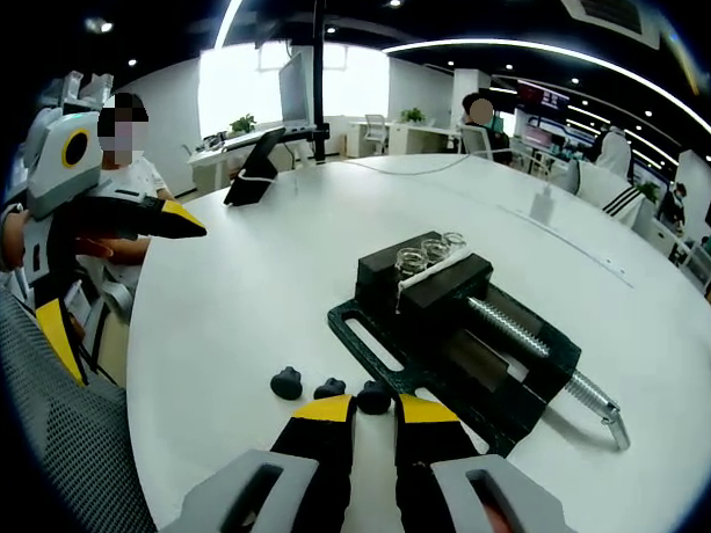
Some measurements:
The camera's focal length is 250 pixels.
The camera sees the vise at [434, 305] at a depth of 0.131 m.
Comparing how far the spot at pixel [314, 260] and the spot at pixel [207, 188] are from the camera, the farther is the spot at pixel [207, 188].
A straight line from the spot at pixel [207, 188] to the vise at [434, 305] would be 2.902 m long.
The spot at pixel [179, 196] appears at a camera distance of 3.319 m.
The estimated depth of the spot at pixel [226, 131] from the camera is 2.763 m.
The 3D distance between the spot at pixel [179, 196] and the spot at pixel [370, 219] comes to 4.444 m.
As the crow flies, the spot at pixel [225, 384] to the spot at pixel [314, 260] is 0.148 m.
